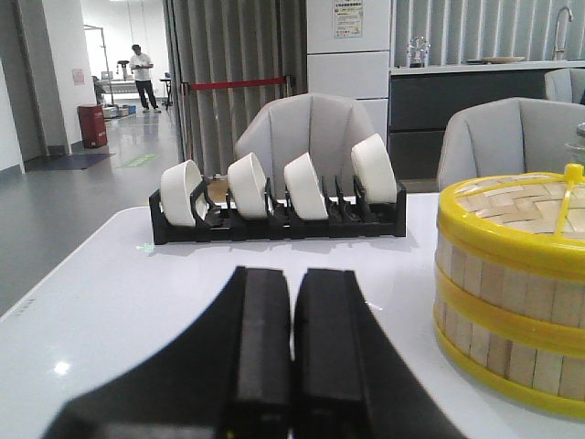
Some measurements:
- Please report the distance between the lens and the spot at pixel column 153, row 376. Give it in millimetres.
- Somewhere near 78 millimetres.
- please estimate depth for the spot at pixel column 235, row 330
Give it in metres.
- About 0.097 metres from the camera.
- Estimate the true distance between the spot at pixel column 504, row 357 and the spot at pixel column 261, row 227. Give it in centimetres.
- About 42.2 centimetres apart.
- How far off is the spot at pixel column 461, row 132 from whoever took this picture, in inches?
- 41.9 inches.
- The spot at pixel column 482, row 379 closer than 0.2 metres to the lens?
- no
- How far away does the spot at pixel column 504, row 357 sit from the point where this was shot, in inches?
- Maybe 14.4 inches.
